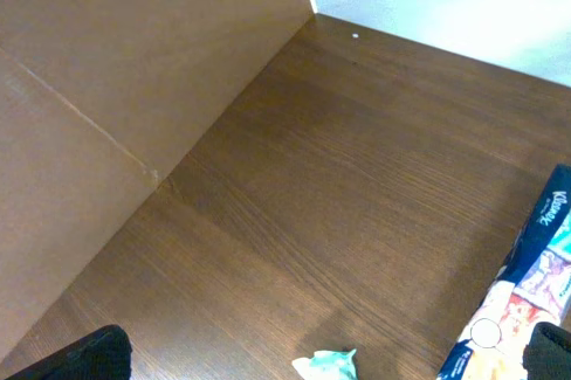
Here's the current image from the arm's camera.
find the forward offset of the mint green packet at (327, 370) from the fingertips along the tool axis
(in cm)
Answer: 19.9
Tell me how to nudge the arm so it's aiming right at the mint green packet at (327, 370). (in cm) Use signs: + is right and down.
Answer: [-1.5, +23.5]
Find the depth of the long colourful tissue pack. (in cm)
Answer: 35.6
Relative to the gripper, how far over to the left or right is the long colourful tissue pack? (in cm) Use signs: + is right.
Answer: +18.0
